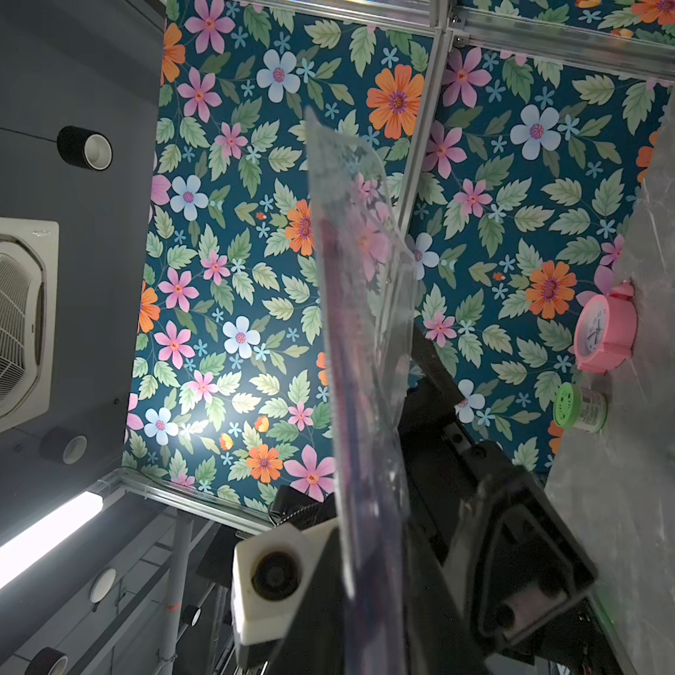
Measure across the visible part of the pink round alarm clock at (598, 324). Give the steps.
True span ≈ 8.9 cm
Opposite edges: (578, 320), (635, 332)
Span in the image = √((635 − 578)² + (332 − 320)²) = 58 px
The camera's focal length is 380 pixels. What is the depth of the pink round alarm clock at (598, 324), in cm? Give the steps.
Distance = focal length × true span / span in the image = 380 × 8.9 / 58 = 58.3 cm
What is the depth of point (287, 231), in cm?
80.4
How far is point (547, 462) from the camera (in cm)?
78.9
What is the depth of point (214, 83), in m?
0.774
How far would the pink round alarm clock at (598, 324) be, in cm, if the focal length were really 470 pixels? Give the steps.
Distance = focal length × true span / span in the image = 470 × 8.9 / 58 = 72.1 cm
